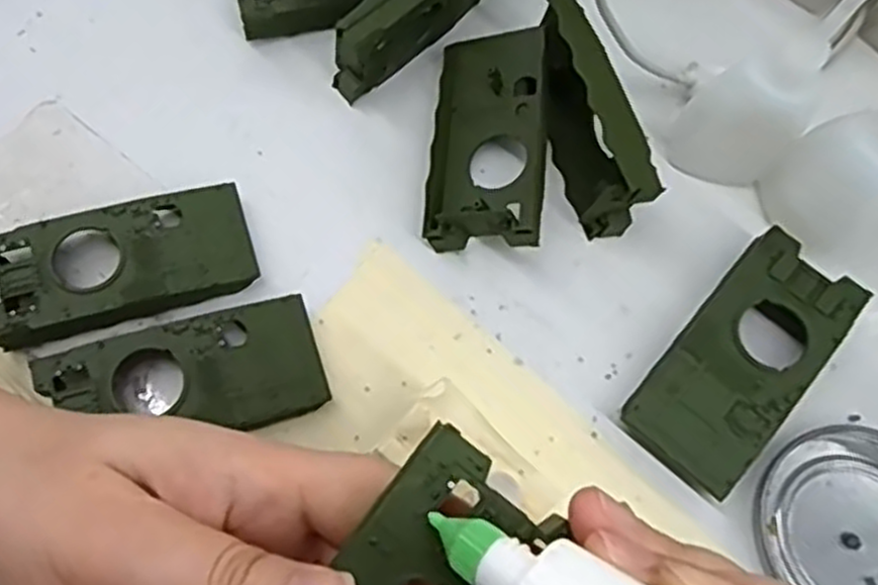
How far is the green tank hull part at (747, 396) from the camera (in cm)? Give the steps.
Edges: (816, 269), (664, 465)
Real size ≈ 9.7 cm
Size in pixels = √((816 - 664)² + (465 - 269)²) = 248 px
Focal length ≈ 790 px
Depth = focal length × real size / size in pixels = 790 × 9.7 / 248 = 30.9 cm
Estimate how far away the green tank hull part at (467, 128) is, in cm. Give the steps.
Edges: (499, 34), (484, 239)
Real size ≈ 8.9 cm
Size in pixels = √((499 - 484)² + (239 - 34)²) = 206 px
Depth = focal length × real size / size in pixels = 790 × 8.9 / 206 = 34.1 cm
